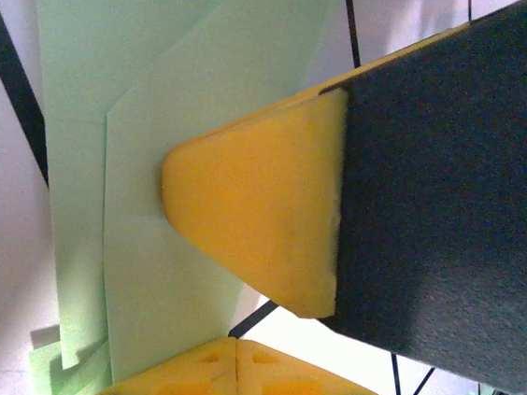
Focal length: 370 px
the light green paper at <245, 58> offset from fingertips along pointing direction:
29 mm
